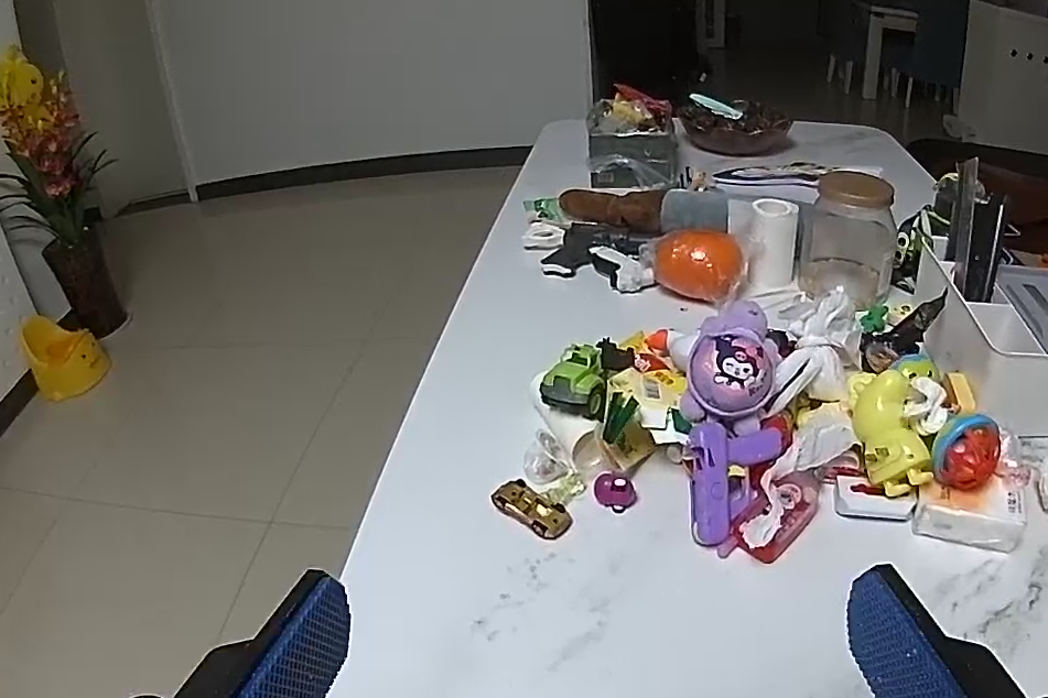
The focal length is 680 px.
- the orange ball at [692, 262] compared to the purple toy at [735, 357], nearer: the purple toy
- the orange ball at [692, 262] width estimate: 106 mm
